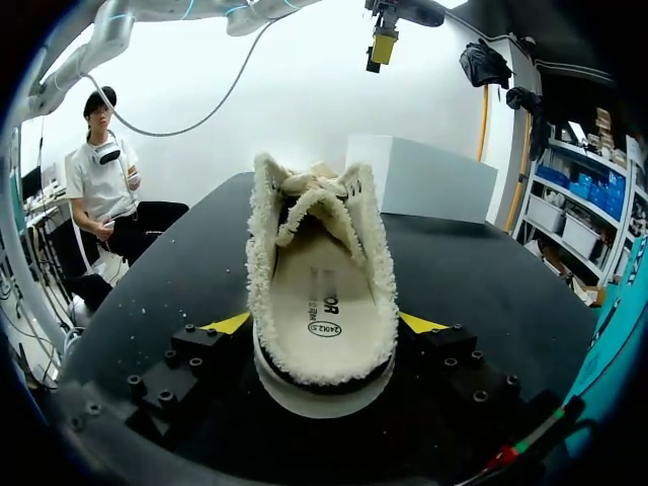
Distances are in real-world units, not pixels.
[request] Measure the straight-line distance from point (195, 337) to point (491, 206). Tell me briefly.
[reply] Roughly 2.344 m.
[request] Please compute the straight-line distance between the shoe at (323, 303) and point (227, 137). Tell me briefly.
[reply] Close to 1.503 m.
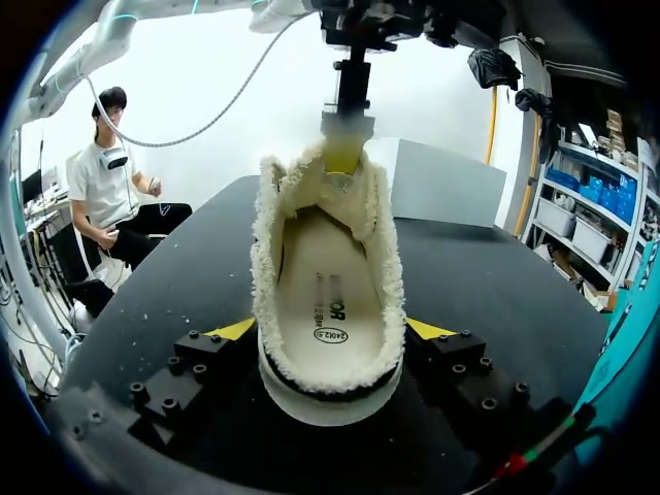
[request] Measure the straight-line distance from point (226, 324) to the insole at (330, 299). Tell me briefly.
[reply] Roughly 0.079 m.
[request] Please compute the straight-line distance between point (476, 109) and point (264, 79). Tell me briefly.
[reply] Close to 1.647 m.
